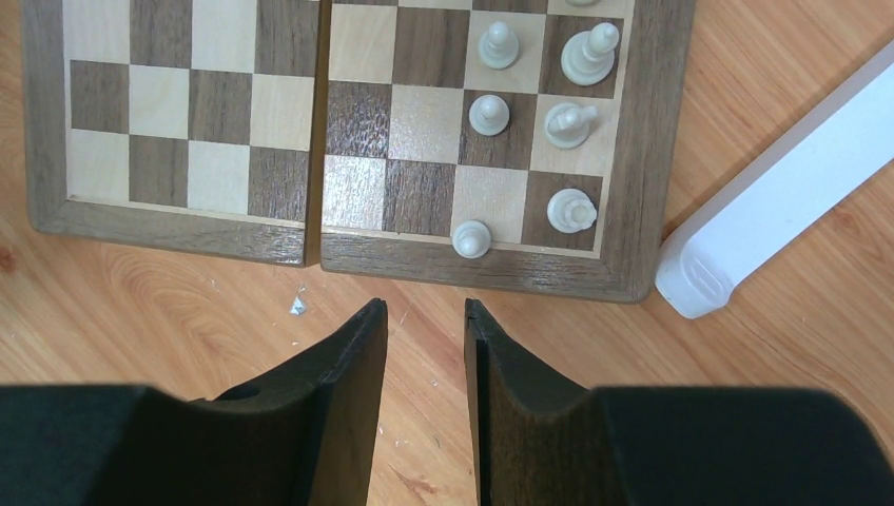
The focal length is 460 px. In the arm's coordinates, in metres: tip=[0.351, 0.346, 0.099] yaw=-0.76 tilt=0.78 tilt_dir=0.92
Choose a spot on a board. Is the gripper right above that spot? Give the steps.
Board: at (420, 176)
Going straight down, the gripper lands at: (441, 285)
Error right in the image ≈ -0.009 m
Error up in the image ≈ 0.048 m
Image right, in the arm's axes = (cos(yaw), sin(yaw)) = (cos(-0.76), sin(-0.76)) = (0.725, -0.689)
Image up, in the arm's axes = (-sin(yaw), cos(yaw)) = (0.689, 0.725)
Move = error right × image right + error up × image up = -0.009 × (0.725, -0.689) + 0.048 × (0.689, 0.725) = (0.027, 0.041) m
Goal = tip + move = (0.351, 0.346) + (0.027, 0.041) = (0.378, 0.387) m
Distance to move = √(0.027² + 0.041²) = 0.049 m
Lined up (within 0.02 m)? 0.049 ≥ 0.02, so no
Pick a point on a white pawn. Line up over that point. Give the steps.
White pawn: at (488, 111)
Going straight down, the gripper lands at: (441, 285)
Error right in the image ≈ 0.019 m
Error up in the image ≈ 0.071 m
Image right, in the arm's axes = (cos(yaw), sin(yaw)) = (cos(-0.76), sin(-0.76)) = (0.725, -0.689)
Image up, in the arm's axes = (-sin(yaw), cos(yaw)) = (0.689, 0.725)
Move = error right × image right + error up × image up = 0.019 × (0.725, -0.689) + 0.071 × (0.689, 0.725) = (0.063, 0.038) m
Goal = tip + move = (0.351, 0.346) + (0.063, 0.038) = (0.414, 0.384) m
Distance to move = √(0.063² + 0.038²) = 0.074 m
Lined up before moving (within 0.02 m)? 0.074 ≥ 0.02, so no
